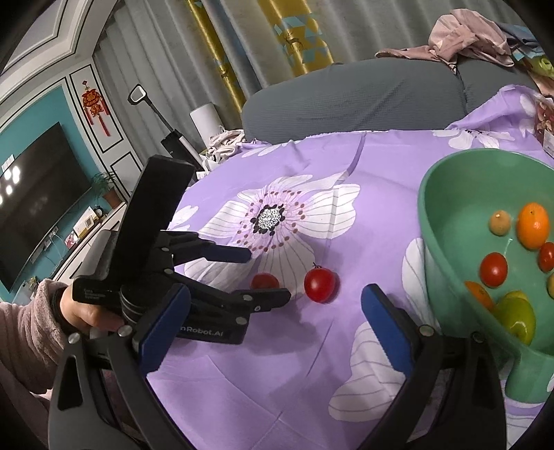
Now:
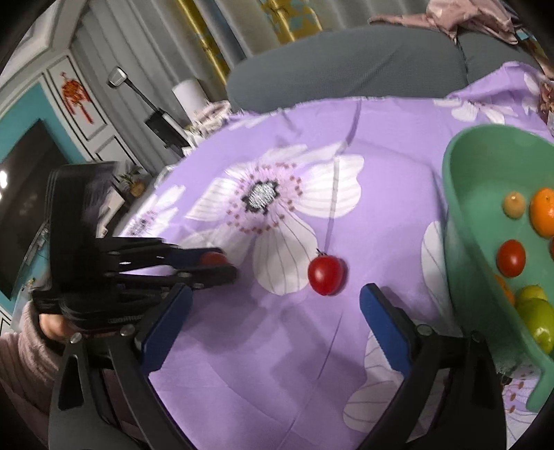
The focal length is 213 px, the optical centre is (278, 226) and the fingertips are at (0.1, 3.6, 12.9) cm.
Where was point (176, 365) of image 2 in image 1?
[179, 359]
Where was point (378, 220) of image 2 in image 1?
[368, 239]
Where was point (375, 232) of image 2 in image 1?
[365, 249]
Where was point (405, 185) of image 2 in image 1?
[394, 209]
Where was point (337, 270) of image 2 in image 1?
[331, 281]
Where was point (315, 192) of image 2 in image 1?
[316, 215]
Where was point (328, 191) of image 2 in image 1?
[327, 215]
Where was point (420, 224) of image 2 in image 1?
[404, 241]
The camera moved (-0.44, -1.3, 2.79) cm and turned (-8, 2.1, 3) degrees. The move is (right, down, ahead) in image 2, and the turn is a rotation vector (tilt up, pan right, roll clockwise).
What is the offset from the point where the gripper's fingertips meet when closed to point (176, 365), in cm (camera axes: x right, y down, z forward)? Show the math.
In image 1: (179, 359)
Lens distortion: too large to triangulate
Depth ≈ 13.9 cm
Right of the camera ≈ -8.8 cm
Down from the camera ≈ 12.0 cm
Offset = (right, down, depth) - fingertips = (-8.8, 12.0, 13.9) - (0.1, 3.6, 12.9) = (-8.9, 8.4, 1.0) cm
If I closed now, would that point be between the fingertips? no
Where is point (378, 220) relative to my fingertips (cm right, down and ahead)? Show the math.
In image 1: (368, 239)
Lens distortion: small
With the camera's turn undone = (368, 239) rotated by (8, -2.1, -3) degrees = (359, 205)
Disparity in x = 359 - 378 = -19 px
Pixels from centre = 359 - 278 = 81 px
Depth = (focal length * move right - pixels from centre * move ahead) / disparity = (213 * (-0.44) - 81 * 2.79) / (-19) = (-93.72 - 225.99) / (-19) = -319.71 / (-19) = 16.8 cm
Right of the camera ≈ 8.6 cm
Down from the camera ≈ -0.5 cm
Offset = (right, down, depth) - fingertips = (8.6, -0.5, 16.8) - (0.1, 3.6, 12.9) = (8.5, -4.1, 3.9) cm
If I closed now, would that point be between the fingertips? no
